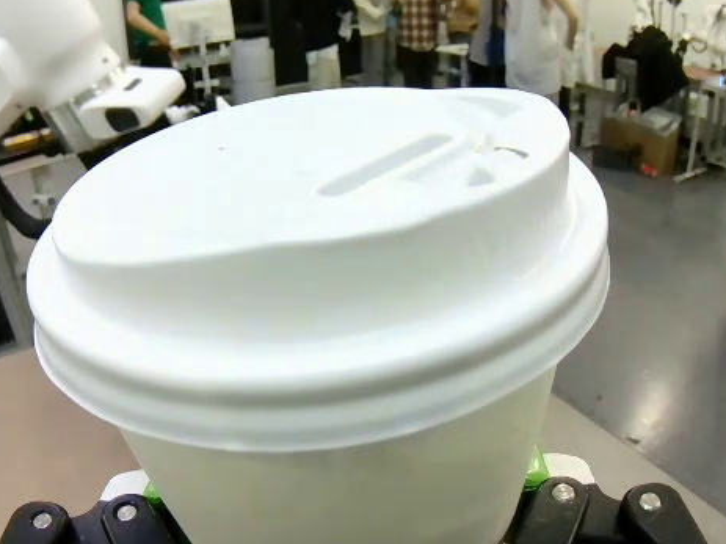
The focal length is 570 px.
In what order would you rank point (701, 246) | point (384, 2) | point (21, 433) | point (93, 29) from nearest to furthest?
point (93, 29)
point (21, 433)
point (701, 246)
point (384, 2)

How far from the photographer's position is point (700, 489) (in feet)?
5.15

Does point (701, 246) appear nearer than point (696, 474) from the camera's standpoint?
No

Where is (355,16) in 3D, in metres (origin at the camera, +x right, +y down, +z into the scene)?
(-0.040, -2.184, 4.571)

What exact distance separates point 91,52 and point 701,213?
4.03m

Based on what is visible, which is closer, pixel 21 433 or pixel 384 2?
pixel 21 433

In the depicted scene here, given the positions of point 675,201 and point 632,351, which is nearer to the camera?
point 632,351

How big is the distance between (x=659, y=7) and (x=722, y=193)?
185.7 centimetres

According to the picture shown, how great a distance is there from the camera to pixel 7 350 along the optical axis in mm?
1966

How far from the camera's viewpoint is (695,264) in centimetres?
290.3

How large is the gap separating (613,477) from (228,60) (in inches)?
190.08

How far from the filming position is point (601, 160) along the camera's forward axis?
4.46 m

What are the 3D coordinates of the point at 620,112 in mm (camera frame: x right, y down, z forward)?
(2192, -1335, 4387)

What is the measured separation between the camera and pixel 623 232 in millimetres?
3262

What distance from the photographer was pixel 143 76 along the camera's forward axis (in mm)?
461

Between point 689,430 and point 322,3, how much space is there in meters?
3.95

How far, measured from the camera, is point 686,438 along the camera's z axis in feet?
5.86

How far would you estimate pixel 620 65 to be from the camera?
3.91 meters

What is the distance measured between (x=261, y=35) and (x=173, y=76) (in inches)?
263.71

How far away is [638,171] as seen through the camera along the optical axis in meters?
4.25

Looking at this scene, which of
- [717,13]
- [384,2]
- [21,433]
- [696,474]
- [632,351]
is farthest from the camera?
[384,2]

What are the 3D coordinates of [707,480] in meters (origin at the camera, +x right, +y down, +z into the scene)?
(1.178, 0.697, 1.600)

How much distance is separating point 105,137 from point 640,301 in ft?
8.76
